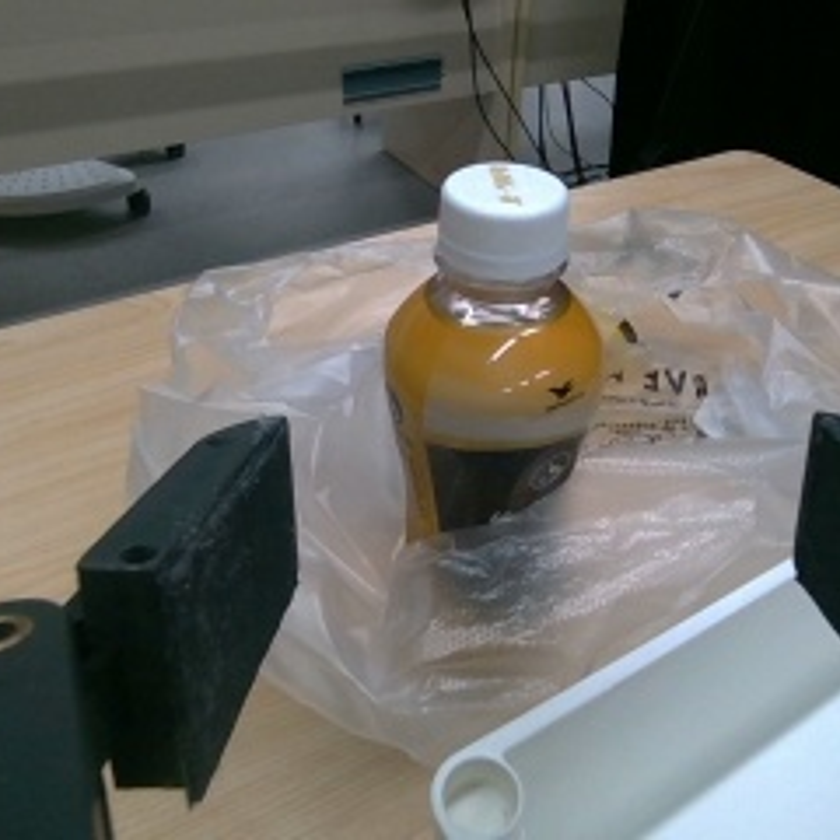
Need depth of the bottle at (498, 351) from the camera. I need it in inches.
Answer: Roughly 7.0 inches from the viewpoint.
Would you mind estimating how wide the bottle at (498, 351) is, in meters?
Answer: 0.053 meters or so.
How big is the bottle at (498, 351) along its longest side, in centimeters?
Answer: My estimate is 8.5 centimeters.
